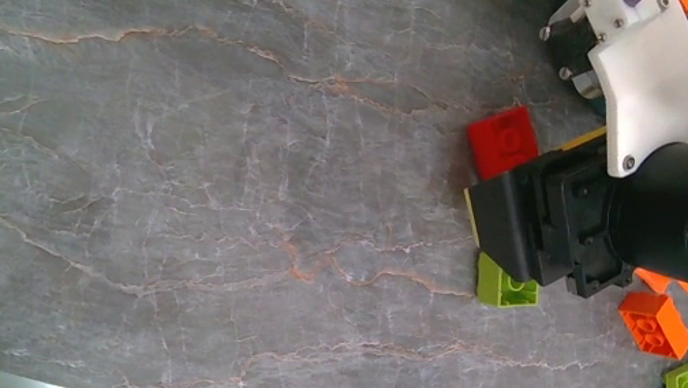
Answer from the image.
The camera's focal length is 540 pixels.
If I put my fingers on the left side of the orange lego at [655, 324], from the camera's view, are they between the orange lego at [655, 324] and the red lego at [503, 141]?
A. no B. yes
B
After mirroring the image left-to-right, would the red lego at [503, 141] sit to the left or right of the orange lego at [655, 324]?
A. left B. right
B
